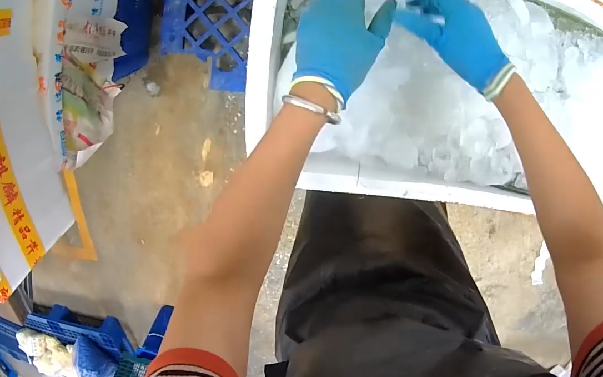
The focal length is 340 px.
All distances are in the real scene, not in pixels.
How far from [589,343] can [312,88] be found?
1.152ft

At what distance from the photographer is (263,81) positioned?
44.0 cm

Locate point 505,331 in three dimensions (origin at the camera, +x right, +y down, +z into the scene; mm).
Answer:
(1336, 930, 1826)

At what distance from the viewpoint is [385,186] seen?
50.7cm

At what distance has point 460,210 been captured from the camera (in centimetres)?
137.3

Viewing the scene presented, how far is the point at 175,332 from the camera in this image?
25.0 cm

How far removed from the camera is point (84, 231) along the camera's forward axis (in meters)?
1.573

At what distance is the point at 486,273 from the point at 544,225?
1453mm

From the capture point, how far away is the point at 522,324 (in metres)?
1.754

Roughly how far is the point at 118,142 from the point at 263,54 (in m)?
1.200

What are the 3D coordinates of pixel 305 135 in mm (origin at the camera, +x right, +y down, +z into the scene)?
(3, -50, 323)

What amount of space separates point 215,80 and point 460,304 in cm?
97.5

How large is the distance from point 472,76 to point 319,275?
0.393m

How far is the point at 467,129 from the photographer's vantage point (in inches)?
17.43

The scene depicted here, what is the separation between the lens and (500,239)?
143.5cm

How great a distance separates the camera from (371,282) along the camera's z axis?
1.697 feet

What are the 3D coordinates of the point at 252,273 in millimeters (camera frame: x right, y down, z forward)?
(-49, 81, 324)

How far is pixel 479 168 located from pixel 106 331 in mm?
2234
